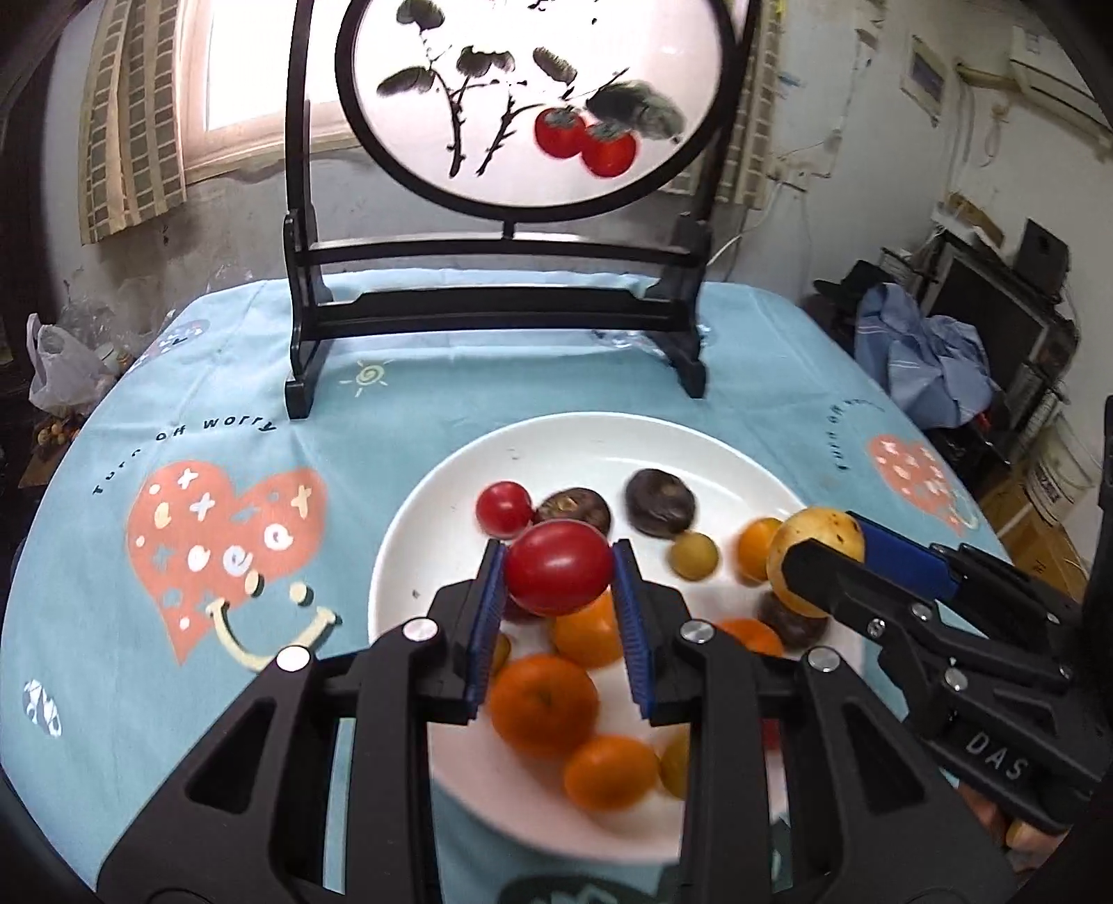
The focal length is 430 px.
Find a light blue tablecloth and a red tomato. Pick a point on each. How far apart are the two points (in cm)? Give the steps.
Light blue tablecloth: at (209, 432), depth ≈ 25.0 cm
Red tomato: at (558, 567), depth ≈ 10.6 cm
Gap across the image ≈ 27.1 cm
Depth gap = 25.0 − 10.6 = 14.4 cm
Distance = √(gap across the image² + depth gap²) = √(27.1² + 14.4²) = 30.7 cm
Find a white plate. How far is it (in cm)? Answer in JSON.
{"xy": [592, 439], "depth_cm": 27.9}
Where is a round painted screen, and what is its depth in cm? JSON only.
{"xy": [512, 202], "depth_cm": 29.7}
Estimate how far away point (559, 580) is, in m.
0.10
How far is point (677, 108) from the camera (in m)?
0.24
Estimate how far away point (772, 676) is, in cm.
6.7
